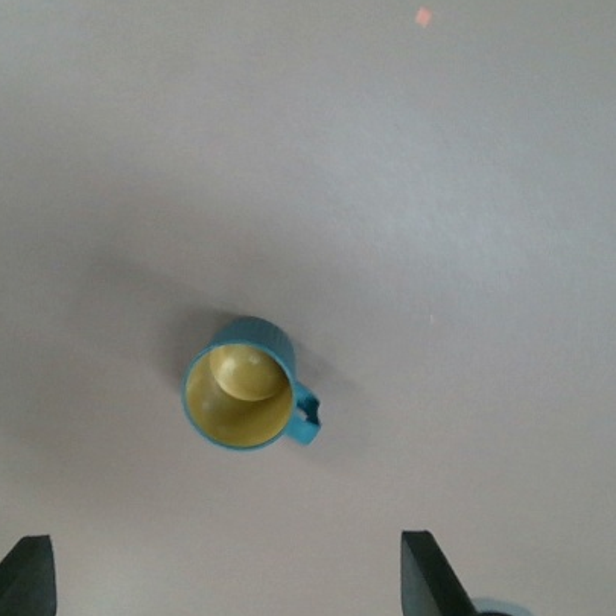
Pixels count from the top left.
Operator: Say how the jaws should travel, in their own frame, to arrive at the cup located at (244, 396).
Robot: 0.5 cm left, 3.6 cm down, 33.5 cm forward
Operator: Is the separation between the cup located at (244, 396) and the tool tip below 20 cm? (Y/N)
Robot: N
